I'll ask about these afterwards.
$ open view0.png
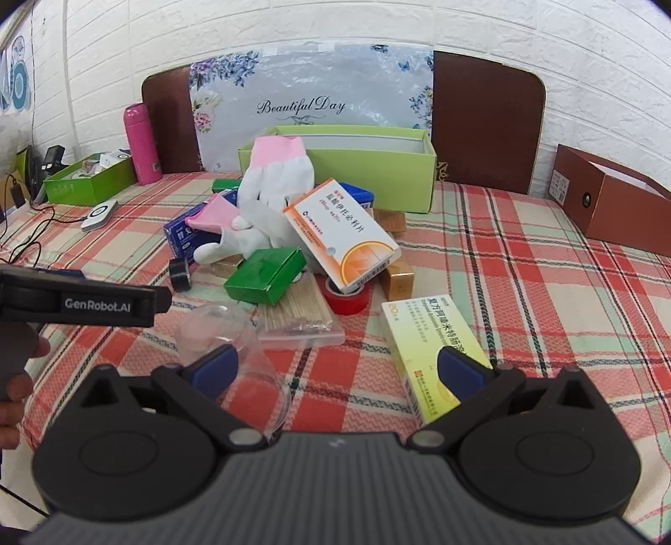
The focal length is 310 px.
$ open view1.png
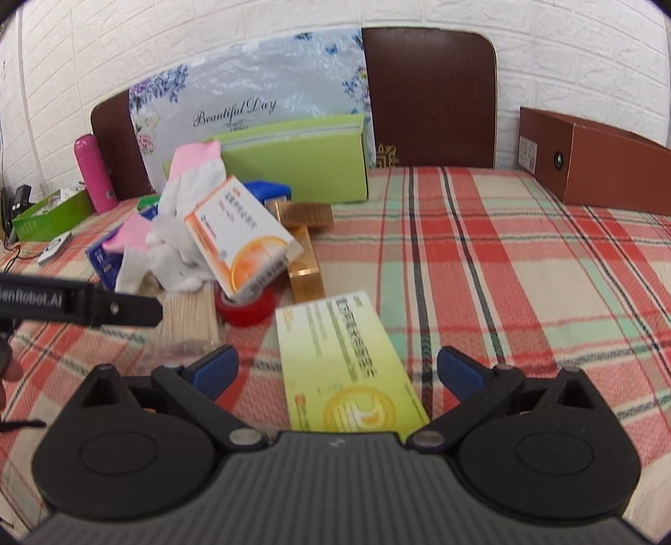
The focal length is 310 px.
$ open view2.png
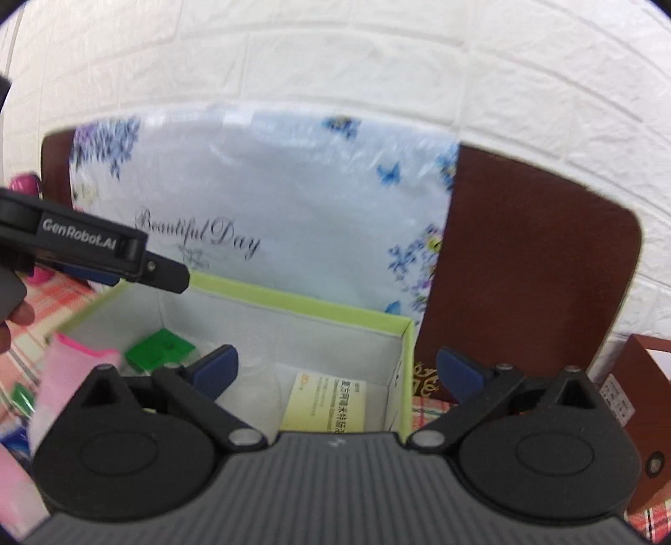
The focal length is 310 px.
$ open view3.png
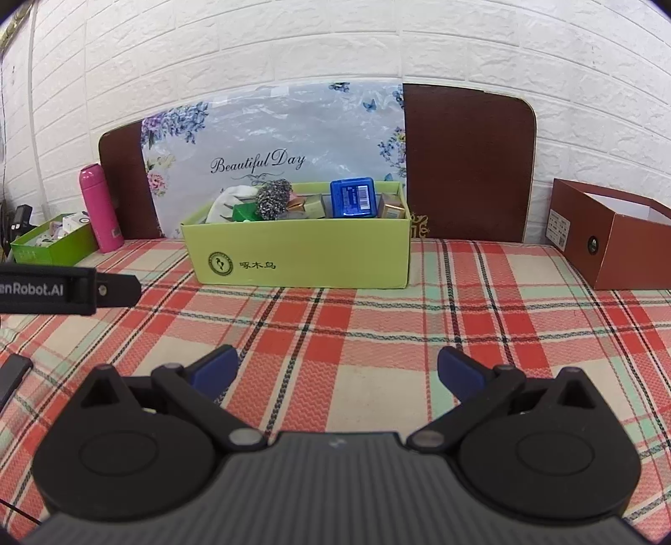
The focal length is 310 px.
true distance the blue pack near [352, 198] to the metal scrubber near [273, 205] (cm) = 10.2
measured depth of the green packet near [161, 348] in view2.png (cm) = 27.8
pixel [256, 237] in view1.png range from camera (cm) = 23.4
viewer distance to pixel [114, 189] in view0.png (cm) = 56.8
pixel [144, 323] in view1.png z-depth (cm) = 14.9
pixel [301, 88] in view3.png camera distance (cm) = 41.4
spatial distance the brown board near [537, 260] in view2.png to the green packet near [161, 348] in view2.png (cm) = 36.4
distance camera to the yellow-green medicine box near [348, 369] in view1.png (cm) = 16.6
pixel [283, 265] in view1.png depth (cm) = 23.3
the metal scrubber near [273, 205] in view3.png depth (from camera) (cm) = 38.3
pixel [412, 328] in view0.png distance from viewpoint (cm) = 24.0
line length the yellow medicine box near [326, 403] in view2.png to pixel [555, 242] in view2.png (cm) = 24.3
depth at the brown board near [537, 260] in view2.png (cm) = 22.4
